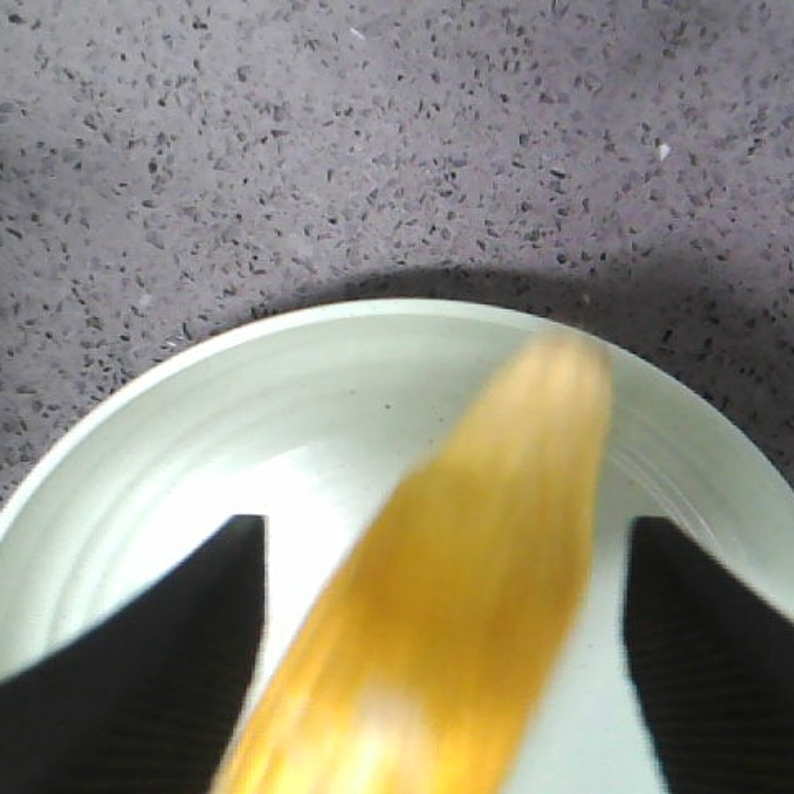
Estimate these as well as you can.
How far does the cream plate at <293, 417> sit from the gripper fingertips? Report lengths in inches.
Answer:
The gap between the jaw tips and the cream plate at <293, 417> is about 2.5in.
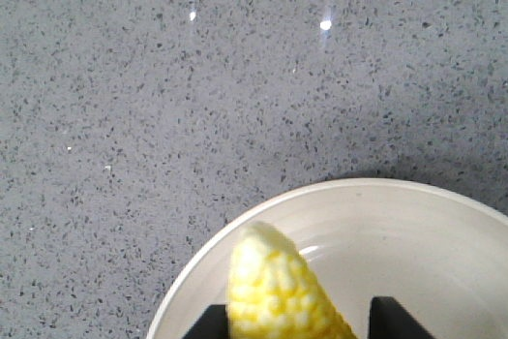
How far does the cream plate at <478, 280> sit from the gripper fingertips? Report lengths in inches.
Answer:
The gap between the jaw tips and the cream plate at <478, 280> is about 4.2in.
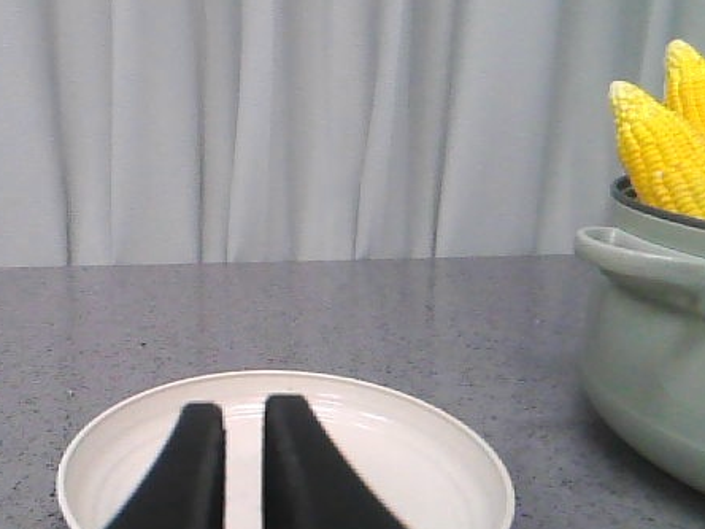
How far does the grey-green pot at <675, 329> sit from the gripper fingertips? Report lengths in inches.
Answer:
The gap between the jaw tips and the grey-green pot at <675, 329> is about 12.2in.
